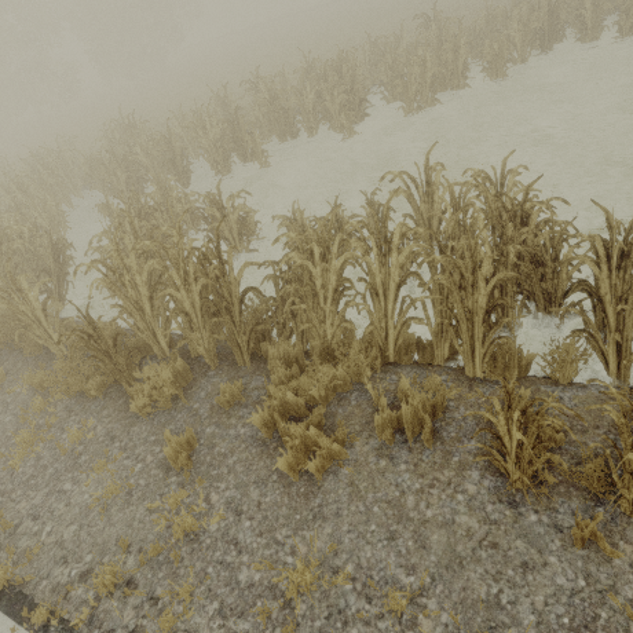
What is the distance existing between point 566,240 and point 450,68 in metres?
9.58

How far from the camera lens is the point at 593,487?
3413mm

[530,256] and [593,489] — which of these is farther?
[530,256]

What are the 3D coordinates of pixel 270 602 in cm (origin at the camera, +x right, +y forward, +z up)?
(-35, 342, -207)

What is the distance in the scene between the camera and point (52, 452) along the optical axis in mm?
5176

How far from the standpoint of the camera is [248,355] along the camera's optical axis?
5394mm

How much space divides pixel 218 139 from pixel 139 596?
1083 cm

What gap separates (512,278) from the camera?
16.6 ft

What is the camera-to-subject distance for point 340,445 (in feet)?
13.9

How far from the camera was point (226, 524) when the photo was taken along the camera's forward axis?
156 inches

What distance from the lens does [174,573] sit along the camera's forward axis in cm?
376

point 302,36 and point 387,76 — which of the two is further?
point 302,36

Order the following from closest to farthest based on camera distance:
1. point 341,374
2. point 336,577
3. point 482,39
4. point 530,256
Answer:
point 336,577
point 341,374
point 530,256
point 482,39

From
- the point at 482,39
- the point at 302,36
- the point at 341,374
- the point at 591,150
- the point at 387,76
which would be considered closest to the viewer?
the point at 341,374

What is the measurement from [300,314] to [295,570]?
267 centimetres

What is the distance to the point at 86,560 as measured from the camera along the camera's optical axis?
4028mm

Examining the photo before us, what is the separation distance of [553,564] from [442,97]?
41.7 feet

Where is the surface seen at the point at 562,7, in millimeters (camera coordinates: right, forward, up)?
(7002, 12173, 8884)

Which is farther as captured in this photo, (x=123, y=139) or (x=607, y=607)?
(x=123, y=139)

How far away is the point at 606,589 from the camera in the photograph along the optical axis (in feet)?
9.84

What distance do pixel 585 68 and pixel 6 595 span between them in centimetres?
1613
